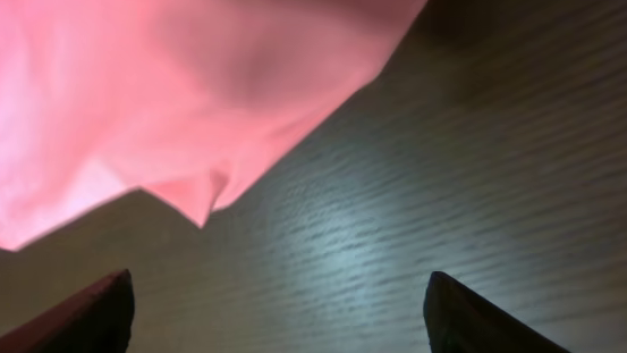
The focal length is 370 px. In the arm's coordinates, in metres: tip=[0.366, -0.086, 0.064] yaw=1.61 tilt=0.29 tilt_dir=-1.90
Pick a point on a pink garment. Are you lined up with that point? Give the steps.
Pink garment: at (152, 72)
Where the gripper would land: (326, 189)
Offset right in the picture ≈ -0.075 m
Offset up in the picture ≈ 0.051 m
Picture right, in the arm's axes = (cos(yaw), sin(yaw)) = (cos(1.61), sin(1.61)) = (-0.039, 0.999)
Picture up, in the arm's axes = (-sin(yaw), cos(yaw)) = (-0.999, -0.039)
Move = offset right · picture right + offset up · picture up = -0.075 · (-0.039, 0.999) + 0.051 · (-0.999, -0.039) = (-0.048, -0.077) m
New position = tip + move = (0.366, -0.086) + (-0.048, -0.077) = (0.318, -0.163) m
Length of the move = √((-0.048)² + (-0.077)²) = 0.091 m
Lined up (within 0.02 m)? 0.091 ≥ 0.02, so no
